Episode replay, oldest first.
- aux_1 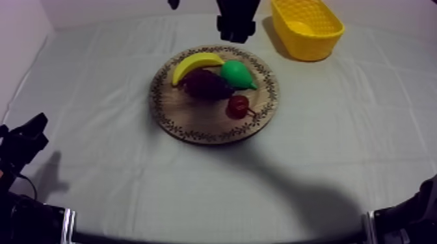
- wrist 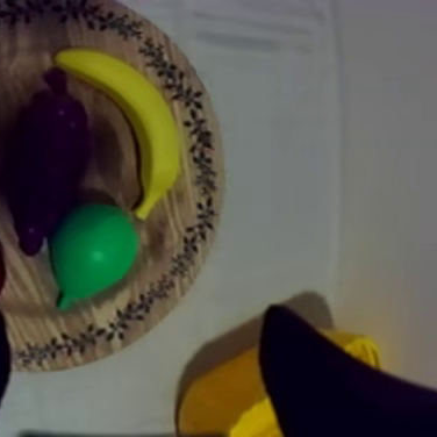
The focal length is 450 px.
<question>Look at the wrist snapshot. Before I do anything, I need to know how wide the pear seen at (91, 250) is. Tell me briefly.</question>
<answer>The span of the pear seen at (91, 250) from edge to edge is 2.5 inches.</answer>
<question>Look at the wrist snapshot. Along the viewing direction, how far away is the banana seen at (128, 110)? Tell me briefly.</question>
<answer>The distance from the camera to the banana seen at (128, 110) is 13.3 inches.</answer>
